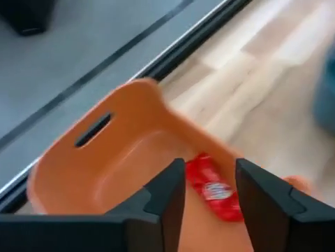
Prompt: The orange basket @ (x=98, y=164) left of the gripper? Reply YES or NO.
Response: YES

Prompt: How far must you still advance to be level with the orange basket @ (x=98, y=164)?
Response: Around 11.5 centimetres to go.

